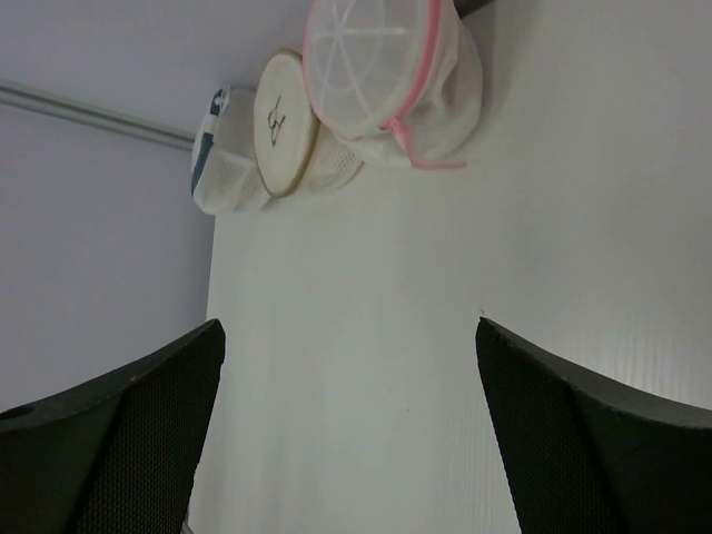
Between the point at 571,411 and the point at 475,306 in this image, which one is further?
the point at 475,306

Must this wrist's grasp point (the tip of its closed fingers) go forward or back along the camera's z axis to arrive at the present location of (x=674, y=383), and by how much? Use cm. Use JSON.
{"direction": "forward", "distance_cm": 8.9}

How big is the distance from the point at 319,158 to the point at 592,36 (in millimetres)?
273

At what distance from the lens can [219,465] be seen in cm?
71.1

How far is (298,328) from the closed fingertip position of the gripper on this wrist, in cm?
41.7

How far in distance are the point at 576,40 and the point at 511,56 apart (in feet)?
0.17

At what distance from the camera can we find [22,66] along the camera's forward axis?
0.61m

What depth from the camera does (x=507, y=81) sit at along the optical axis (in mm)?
345

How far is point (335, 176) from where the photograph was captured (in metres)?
0.49

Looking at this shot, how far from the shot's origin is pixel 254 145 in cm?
58.8

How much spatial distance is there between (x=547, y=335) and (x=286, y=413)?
0.37 metres

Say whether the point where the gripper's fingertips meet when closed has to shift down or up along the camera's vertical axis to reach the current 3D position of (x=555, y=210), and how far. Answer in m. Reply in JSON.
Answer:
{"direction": "up", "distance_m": 0.061}

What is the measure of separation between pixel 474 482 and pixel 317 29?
15.42 inches

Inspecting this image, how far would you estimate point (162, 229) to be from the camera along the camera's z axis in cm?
82.9

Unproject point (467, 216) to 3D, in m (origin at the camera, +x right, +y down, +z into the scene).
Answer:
(0.095, -0.043, 0.362)

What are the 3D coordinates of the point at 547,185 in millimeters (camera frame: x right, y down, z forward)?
(139, -59, 310)

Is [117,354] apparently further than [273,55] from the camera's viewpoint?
Yes

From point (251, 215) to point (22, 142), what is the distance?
15.24 inches

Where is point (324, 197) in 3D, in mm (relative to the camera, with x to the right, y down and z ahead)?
(-37, -87, 539)

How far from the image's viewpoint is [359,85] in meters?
0.34

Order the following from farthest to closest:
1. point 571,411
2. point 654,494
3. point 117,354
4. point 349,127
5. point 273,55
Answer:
1. point 117,354
2. point 273,55
3. point 349,127
4. point 571,411
5. point 654,494

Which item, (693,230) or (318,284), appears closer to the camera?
(693,230)

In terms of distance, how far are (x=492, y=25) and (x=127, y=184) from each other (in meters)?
0.68

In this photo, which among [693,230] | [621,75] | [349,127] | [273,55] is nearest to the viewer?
[693,230]

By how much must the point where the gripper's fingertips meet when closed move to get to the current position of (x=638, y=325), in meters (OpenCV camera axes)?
(0.170, 0.013, 0.106)

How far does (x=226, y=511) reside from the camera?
2.216 feet

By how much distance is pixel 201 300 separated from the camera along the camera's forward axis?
87.6 centimetres
